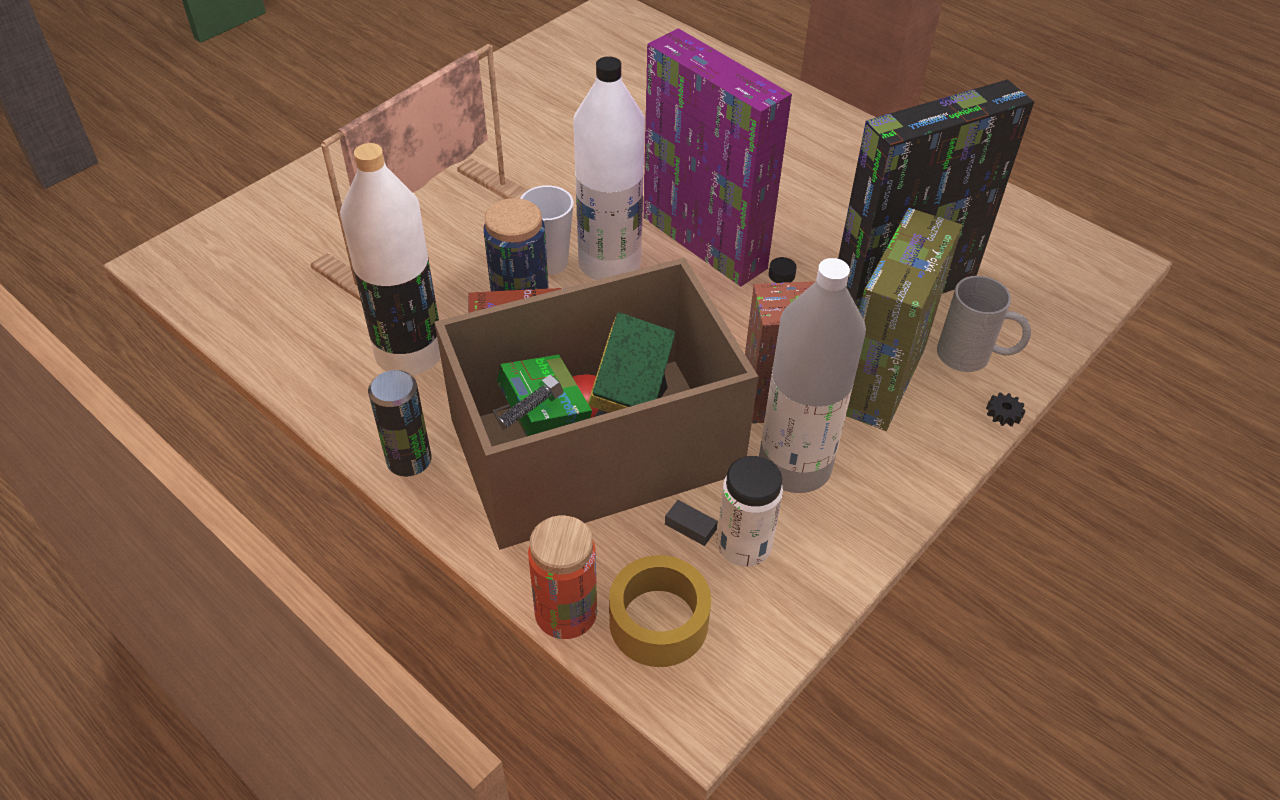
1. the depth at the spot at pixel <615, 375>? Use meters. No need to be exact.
1.2 meters from the camera.
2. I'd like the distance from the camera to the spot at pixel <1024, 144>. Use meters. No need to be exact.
2.9 meters or so.
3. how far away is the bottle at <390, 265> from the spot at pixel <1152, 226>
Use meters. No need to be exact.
Close to 2.1 meters.
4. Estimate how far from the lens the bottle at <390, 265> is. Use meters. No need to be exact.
Maybe 1.3 meters.
